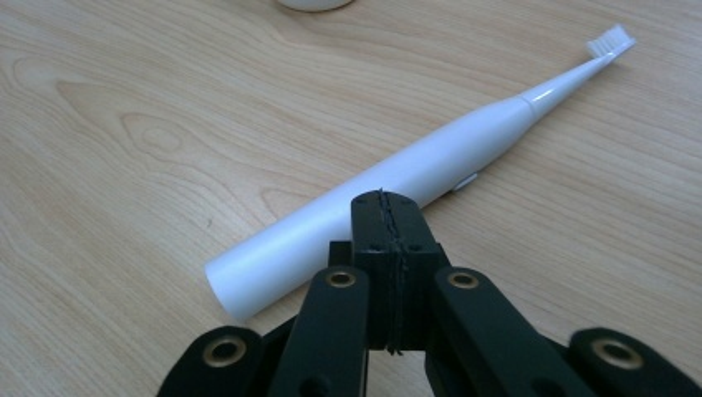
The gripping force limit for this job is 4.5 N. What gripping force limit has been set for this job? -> The gripping force limit is 4.5 N.
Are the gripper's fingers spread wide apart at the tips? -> No, they are closed together.
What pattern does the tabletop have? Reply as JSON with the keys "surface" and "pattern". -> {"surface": "tabletop", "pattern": "wood grain"}
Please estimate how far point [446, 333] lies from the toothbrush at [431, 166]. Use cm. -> approximately 9.0 centimeters
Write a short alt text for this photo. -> A white electric toothbrush lies on a table behind a black robot gripper.
